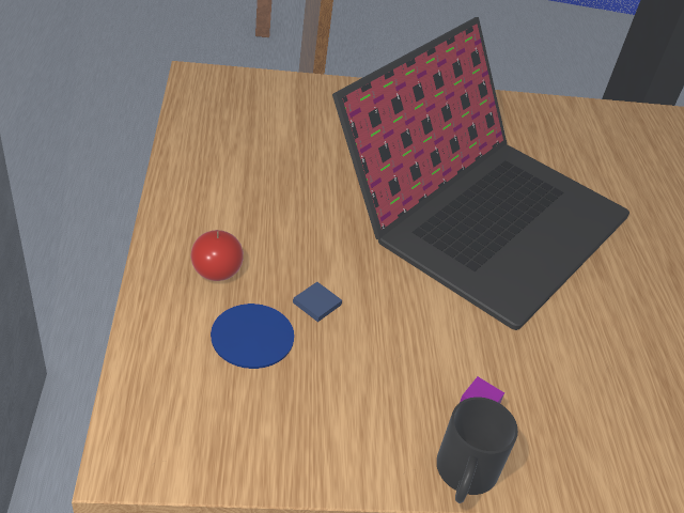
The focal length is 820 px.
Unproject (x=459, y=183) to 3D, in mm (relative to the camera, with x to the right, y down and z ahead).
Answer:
(185, -116, 1301)

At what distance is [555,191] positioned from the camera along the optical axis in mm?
1314

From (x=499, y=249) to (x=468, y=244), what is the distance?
4.6 cm

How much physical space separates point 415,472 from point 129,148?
7.028 ft

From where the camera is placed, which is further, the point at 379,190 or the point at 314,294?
the point at 379,190

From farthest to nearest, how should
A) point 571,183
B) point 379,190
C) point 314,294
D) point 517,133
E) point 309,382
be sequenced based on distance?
point 517,133 → point 571,183 → point 379,190 → point 314,294 → point 309,382

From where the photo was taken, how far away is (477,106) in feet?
4.362

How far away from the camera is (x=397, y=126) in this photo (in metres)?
1.192

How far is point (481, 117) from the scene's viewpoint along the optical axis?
134.0 cm

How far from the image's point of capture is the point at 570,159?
140.8 centimetres

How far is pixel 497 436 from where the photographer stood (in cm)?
92.5

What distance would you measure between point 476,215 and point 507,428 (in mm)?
425

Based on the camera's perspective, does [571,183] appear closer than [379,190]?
No

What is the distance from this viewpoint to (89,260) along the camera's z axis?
7.881 ft

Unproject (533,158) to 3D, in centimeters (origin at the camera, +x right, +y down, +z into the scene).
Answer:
(32.5, -16.6, 139.7)

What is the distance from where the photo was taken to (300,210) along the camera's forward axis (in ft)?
4.021

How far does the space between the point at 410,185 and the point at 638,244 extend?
0.365 metres
